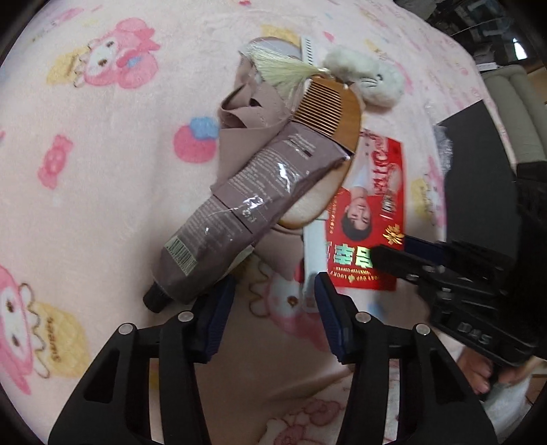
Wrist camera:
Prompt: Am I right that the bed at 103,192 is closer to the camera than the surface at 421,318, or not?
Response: Yes.

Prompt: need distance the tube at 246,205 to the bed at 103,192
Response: Approximately 7.9 cm.

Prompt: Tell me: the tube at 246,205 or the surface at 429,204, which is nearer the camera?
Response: The tube at 246,205.

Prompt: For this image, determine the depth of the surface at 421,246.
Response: Approximately 13.6 cm.

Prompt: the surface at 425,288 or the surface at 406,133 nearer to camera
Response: The surface at 425,288.

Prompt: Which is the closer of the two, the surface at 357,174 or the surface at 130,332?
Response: The surface at 130,332.

